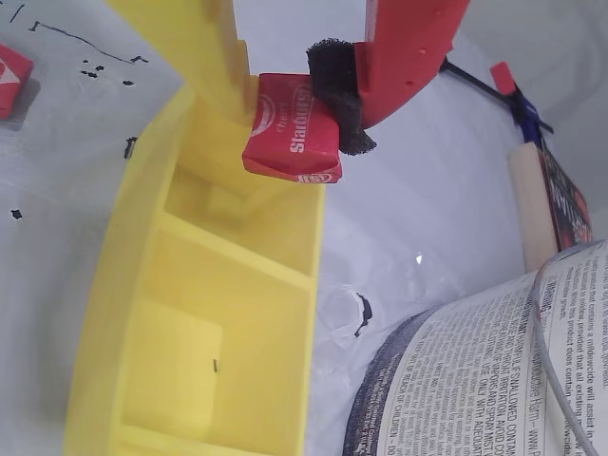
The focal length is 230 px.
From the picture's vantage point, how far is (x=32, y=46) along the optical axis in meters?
0.134

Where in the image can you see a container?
(494, 380)
